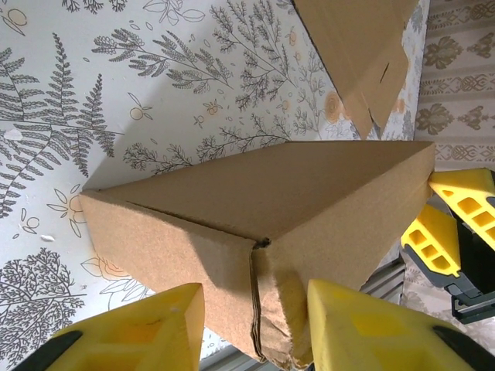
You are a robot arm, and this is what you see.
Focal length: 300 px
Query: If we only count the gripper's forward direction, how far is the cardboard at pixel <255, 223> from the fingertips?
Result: The gripper's remaining advance to be level with the cardboard at pixel <255, 223> is 0.5 inches.
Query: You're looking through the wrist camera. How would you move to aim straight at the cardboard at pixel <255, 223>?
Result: In the plane normal to the approach direction, the tool must move to align with the cardboard at pixel <255, 223> by 0.0 inches left and 0.7 inches up.
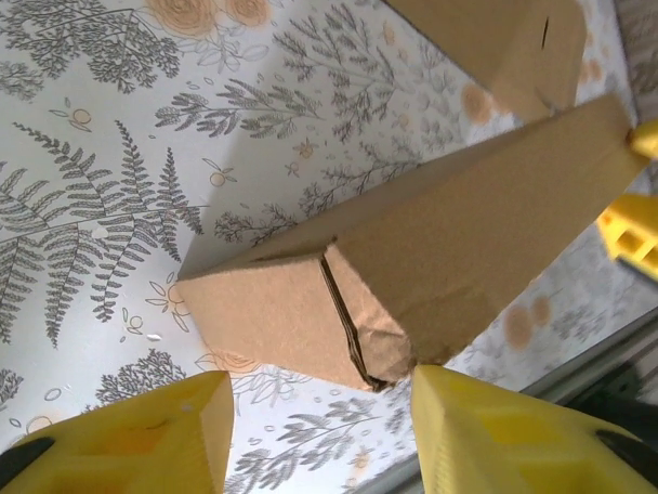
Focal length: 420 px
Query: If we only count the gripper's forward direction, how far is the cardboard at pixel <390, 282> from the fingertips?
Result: The gripper's remaining advance to be level with the cardboard at pixel <390, 282> is 0.7 inches.
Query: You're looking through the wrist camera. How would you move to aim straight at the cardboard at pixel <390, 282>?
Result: In the plane normal to the approach direction, the tool must move to align with the cardboard at pixel <390, 282> by 0.6 inches right and 0.6 inches up.
